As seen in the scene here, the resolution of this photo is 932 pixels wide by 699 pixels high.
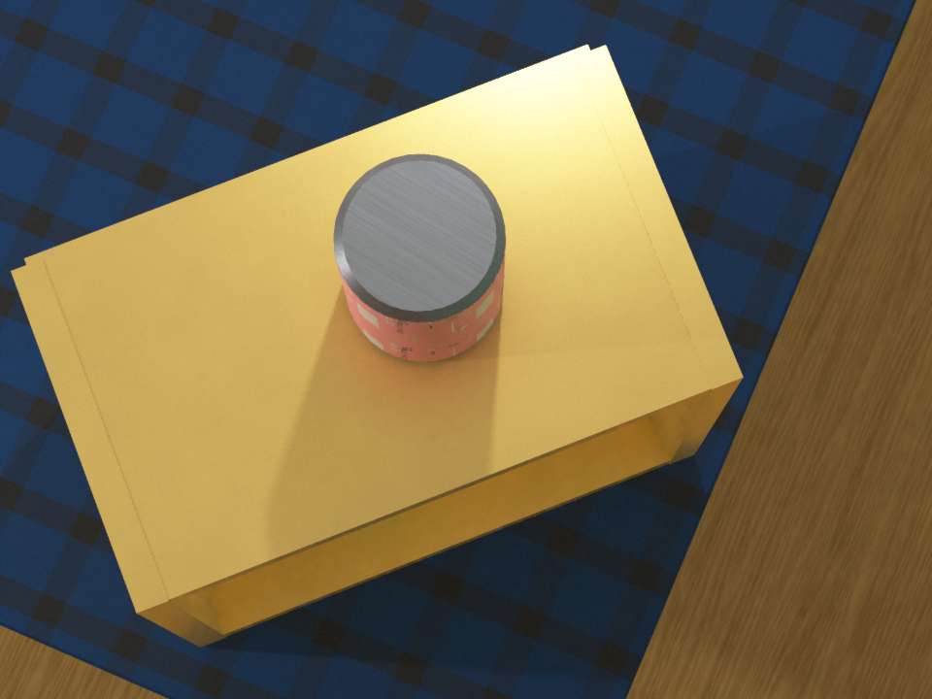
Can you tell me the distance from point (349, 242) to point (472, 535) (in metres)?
0.386

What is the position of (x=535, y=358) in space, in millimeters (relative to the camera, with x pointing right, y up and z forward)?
(32, -4, 1207)

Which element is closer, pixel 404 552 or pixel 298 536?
pixel 298 536

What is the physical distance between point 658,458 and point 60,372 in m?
0.396

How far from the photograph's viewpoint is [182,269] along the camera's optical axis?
121.5cm

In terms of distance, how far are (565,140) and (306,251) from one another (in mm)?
134

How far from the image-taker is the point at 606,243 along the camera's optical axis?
3.991 feet

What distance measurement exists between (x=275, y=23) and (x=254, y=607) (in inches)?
13.57

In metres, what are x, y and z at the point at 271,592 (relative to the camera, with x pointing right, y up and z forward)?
(-0.109, -0.137, 1.451)

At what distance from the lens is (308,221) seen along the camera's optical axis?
121.9cm

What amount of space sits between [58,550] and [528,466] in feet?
0.892

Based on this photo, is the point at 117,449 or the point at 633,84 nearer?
the point at 117,449

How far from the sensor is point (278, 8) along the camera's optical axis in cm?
152.5

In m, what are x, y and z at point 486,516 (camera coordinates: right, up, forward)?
(0.012, -0.094, 1.458)

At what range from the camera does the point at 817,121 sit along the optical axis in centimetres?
151.2

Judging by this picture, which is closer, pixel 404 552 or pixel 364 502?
pixel 364 502

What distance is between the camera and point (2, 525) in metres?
1.474

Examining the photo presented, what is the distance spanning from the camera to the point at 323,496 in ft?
3.926

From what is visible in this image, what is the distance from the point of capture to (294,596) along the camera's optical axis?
4.759 feet

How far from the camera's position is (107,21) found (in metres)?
1.524

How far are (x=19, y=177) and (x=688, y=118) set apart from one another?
0.392 m
